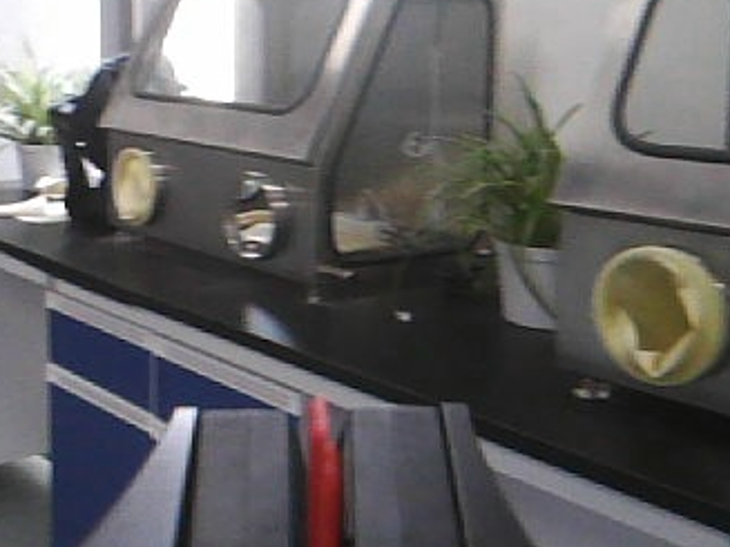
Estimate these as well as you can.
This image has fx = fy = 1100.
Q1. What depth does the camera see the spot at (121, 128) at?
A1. 2.1 meters

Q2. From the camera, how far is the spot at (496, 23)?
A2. 1.9 meters

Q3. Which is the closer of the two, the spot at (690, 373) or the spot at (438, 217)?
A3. the spot at (690, 373)

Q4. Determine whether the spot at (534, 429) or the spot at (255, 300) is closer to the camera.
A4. the spot at (534, 429)

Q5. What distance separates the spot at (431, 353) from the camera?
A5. 1.5 meters

